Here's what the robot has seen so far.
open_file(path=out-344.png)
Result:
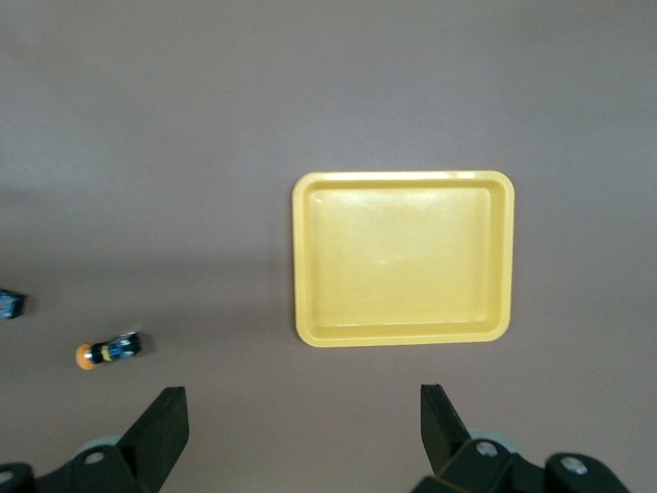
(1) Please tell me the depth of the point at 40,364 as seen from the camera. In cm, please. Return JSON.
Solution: {"value_cm": 61.5}
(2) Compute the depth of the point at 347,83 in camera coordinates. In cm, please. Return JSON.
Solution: {"value_cm": 58.9}
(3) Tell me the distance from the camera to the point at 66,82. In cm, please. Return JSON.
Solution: {"value_cm": 56.9}
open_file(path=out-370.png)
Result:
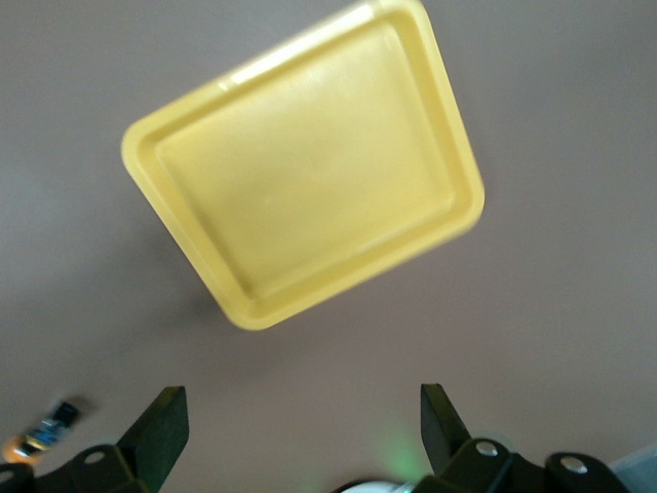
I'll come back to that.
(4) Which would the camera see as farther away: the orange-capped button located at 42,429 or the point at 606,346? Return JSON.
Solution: {"value": "point at 606,346"}
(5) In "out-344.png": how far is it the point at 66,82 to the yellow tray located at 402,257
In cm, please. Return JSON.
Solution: {"value_cm": 56.0}
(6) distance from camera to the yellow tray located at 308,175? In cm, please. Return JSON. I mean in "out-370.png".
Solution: {"value_cm": 44.8}
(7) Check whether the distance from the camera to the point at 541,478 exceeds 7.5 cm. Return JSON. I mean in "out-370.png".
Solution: {"value": true}
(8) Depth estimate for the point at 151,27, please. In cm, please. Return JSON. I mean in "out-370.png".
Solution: {"value_cm": 37.4}
